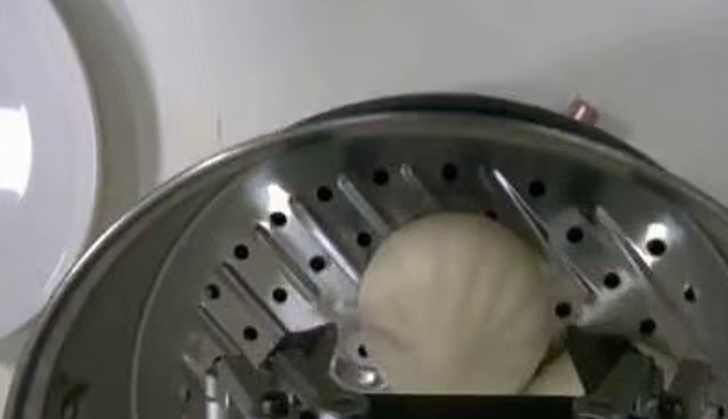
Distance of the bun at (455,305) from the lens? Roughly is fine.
It's 0.24 m away.
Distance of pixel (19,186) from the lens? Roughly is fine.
It's 0.44 m away.
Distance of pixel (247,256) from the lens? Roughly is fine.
It's 0.27 m away.
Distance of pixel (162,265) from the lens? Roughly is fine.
It's 0.26 m away.
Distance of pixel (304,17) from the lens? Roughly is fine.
It's 0.38 m away.
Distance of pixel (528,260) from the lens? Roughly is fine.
It's 0.24 m away.
